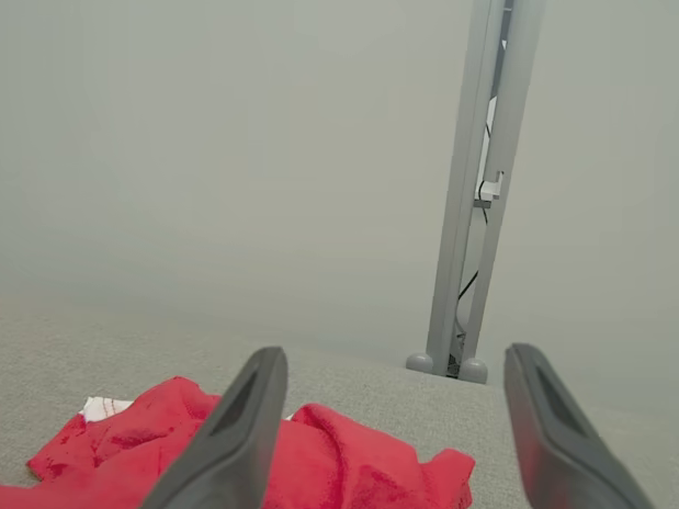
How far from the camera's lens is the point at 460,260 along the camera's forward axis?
2.301 feet

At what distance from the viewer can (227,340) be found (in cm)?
48.3

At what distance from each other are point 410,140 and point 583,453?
626 millimetres

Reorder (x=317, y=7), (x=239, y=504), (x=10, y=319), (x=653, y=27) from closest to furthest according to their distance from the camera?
(x=239, y=504) < (x=10, y=319) < (x=653, y=27) < (x=317, y=7)

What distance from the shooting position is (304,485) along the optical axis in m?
0.20

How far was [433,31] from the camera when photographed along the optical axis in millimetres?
634

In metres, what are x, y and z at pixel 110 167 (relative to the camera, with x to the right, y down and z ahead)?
(-0.313, -0.117, 0.790)

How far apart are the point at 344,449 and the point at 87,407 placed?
0.20 meters

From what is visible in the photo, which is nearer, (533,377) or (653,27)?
(533,377)

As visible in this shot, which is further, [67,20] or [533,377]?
[67,20]

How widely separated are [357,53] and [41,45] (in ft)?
1.39

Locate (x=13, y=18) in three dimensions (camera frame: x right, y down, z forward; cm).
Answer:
(-42.0, -30.4, 76.4)

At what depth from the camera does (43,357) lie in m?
0.42

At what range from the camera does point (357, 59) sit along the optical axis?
2.180ft

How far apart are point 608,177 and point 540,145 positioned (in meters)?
0.09

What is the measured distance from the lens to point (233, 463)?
7.6 centimetres

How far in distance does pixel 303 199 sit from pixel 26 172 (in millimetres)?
413

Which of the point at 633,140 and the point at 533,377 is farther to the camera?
the point at 633,140

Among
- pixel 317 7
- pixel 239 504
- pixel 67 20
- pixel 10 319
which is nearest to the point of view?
pixel 239 504

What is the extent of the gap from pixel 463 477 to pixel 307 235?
531 millimetres

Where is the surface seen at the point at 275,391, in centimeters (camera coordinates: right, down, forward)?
(-1.1, 2.4, 9.5)

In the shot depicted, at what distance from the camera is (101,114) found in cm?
77.0

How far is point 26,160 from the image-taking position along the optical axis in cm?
82.0
